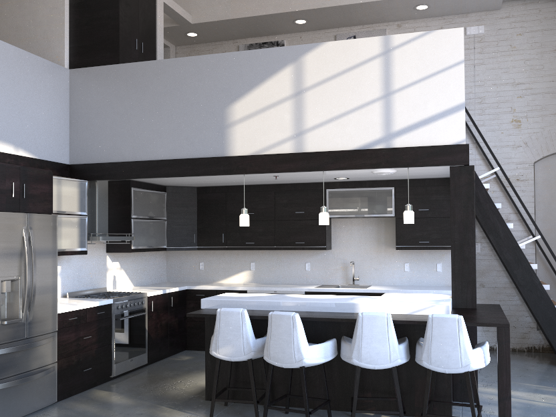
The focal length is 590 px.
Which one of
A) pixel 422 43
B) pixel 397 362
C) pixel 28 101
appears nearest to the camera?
pixel 397 362

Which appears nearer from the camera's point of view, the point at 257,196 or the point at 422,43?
the point at 422,43

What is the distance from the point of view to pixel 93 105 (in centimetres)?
677

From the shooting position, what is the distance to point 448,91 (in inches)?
220

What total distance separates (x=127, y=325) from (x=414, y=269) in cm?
375

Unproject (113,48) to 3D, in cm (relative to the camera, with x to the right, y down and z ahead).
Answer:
(-187, -181, 678)

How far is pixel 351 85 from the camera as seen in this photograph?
231 inches

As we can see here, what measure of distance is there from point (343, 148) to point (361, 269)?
2680 millimetres

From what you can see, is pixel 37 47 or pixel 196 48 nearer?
pixel 37 47

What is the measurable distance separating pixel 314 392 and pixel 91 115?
3.94 metres

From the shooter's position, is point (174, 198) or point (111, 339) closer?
point (111, 339)

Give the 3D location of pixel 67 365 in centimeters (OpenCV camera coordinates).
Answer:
(-202, 151, 569)

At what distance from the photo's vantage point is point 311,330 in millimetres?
5297

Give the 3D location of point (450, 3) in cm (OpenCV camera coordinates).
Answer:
(227, -270, 784)

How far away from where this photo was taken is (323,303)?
5276 millimetres

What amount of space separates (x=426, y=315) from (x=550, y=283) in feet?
12.0

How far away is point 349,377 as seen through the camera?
5.18 metres

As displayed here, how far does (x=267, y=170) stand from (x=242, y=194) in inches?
89.6

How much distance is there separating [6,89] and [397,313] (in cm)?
436

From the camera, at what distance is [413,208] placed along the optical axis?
7.60m

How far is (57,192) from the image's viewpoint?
240 inches

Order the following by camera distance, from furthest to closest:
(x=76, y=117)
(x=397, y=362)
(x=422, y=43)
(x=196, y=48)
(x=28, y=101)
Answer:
1. (x=196, y=48)
2. (x=76, y=117)
3. (x=28, y=101)
4. (x=422, y=43)
5. (x=397, y=362)

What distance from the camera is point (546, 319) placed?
685 cm
